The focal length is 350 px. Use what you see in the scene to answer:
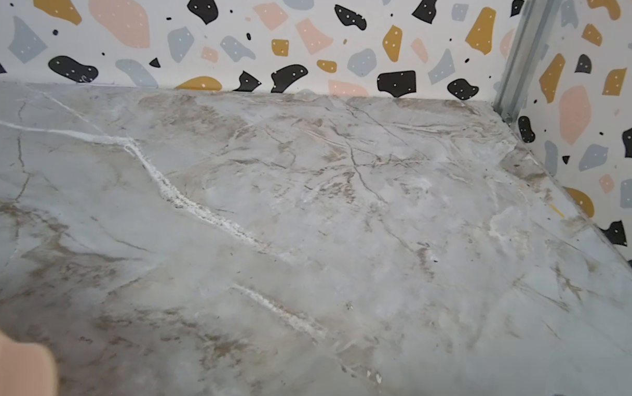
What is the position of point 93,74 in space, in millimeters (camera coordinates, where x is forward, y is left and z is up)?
(485, 262, 139)

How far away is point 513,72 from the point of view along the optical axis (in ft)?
1.488

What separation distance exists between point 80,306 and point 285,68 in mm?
346

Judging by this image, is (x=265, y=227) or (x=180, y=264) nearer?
(x=180, y=264)

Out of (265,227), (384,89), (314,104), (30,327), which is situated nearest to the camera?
(30,327)

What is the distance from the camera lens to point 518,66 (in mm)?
447

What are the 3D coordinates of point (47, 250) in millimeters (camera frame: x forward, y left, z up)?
(260, 170, -33)

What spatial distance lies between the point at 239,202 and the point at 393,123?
0.203 m

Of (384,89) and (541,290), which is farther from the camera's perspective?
(384,89)

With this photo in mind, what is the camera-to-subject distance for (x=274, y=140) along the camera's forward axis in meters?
0.368

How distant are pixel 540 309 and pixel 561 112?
0.295m

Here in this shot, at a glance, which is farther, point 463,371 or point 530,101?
point 530,101

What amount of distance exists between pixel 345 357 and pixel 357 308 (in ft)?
0.102

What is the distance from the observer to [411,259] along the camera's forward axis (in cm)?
24.6

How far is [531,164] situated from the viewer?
34.2cm

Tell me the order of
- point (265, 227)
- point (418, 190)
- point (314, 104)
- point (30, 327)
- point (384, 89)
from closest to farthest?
point (30, 327) → point (265, 227) → point (418, 190) → point (314, 104) → point (384, 89)

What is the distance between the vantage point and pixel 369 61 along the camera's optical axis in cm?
47.0

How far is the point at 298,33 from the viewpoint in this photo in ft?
1.488

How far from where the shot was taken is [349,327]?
0.683ft

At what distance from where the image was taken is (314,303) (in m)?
0.222

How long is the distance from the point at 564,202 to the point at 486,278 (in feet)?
0.446

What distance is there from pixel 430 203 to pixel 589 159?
0.726 feet

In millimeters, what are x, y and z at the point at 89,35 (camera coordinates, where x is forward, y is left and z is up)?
(460, 252, 172)
